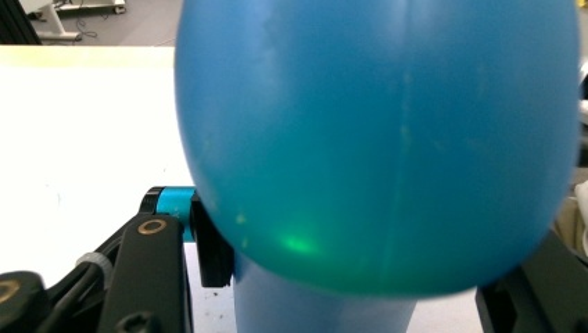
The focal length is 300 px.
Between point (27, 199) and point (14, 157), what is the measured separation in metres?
0.058

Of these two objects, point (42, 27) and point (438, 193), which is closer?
point (438, 193)

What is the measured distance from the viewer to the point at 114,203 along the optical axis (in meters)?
0.214

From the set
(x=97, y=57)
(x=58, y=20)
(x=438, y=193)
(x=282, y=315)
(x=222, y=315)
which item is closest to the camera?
(x=438, y=193)

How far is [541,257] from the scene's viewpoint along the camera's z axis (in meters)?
0.060

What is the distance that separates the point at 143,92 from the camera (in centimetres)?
33.3

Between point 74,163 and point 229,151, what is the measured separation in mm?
255

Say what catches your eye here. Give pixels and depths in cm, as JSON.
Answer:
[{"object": "bottle", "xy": [375, 139], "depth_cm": 4.5}]

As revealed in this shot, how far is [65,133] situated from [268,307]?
0.285m

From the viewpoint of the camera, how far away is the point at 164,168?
24.5cm

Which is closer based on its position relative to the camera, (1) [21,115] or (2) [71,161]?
(2) [71,161]

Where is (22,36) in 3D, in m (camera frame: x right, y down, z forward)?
(-0.909, -0.435, 1.004)

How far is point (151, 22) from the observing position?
2799 millimetres

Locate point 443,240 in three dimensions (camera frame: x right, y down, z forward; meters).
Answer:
(0.025, 0.012, 0.050)

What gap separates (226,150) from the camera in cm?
5.1

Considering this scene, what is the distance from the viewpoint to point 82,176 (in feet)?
0.761

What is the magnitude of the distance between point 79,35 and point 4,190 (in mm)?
2972

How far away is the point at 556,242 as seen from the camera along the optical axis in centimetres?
6.5
